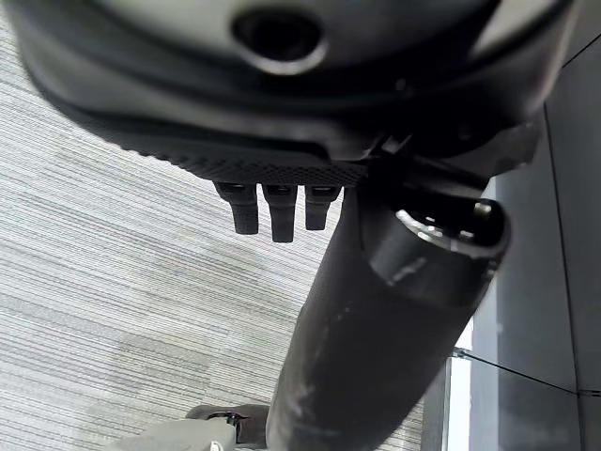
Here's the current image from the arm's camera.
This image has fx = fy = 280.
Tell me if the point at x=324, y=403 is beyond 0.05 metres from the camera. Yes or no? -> yes
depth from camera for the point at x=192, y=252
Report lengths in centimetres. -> 59.6 centimetres
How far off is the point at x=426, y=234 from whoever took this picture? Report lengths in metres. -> 0.054 metres
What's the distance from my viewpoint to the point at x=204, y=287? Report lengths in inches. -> 22.9 inches
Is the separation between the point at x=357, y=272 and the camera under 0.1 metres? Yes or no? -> yes
